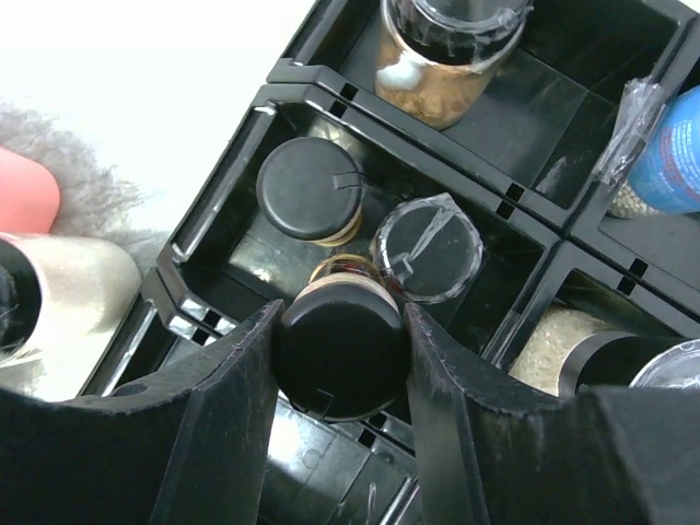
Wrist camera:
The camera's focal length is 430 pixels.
In the approach direction, what's the distance between the fingertips and the round black lid at (310, 183), in cm? No need to be exact. Leave out the unit. 5
The black cap at (20, 292), left or right of the fingertips, and how much, in cm? No need to be exact. left: 14
How far forward along the approach axis does the black cap at (20, 292) sit relative to the gripper's fingertips, in cm? No need to be exact. Leave out the unit. 2
